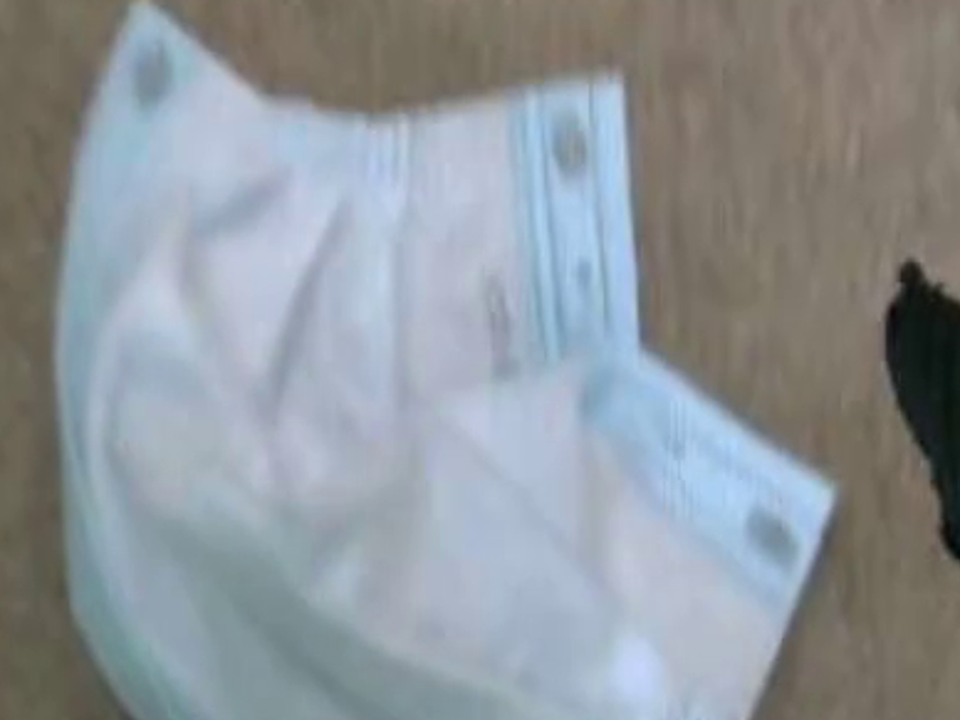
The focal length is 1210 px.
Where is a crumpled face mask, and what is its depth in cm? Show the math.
Position in the image: (407, 614)
Endpoints: (58, 401), (773, 667)
Size in the image = √((773 - 58)² + (667 - 401)²) = 763 px
Physical size ≈ 11.1 cm
Distance from the camera = focal length × physical size / size in the image = 1210 × 11.1 / 763 = 17.6 cm
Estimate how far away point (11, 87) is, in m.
0.230
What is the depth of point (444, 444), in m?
0.189
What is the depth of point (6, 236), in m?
0.219
